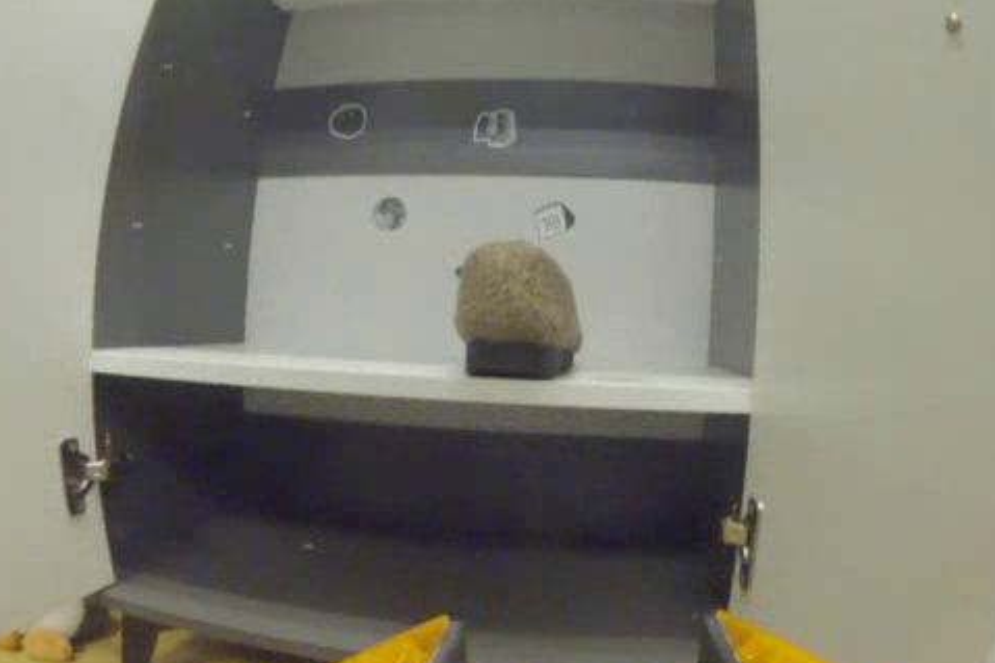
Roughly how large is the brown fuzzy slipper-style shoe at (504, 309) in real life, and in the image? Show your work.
Physical size ≈ 6.9 cm
Endpoints: (455, 309), (576, 309)
Size in the image = 576 - 455 = 121 px
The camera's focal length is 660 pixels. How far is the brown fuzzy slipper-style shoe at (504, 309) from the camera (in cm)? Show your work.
Distance from the camera = focal length × physical size / size in the image = 660 × 6.9 / 121 = 37.6 cm
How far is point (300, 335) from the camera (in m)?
0.666
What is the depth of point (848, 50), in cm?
23.8
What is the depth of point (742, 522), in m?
0.373
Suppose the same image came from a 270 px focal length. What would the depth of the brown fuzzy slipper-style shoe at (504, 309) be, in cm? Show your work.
Distance from the camera = focal length × physical size / size in the image = 270 × 6.9 / 121 = 15.4 cm
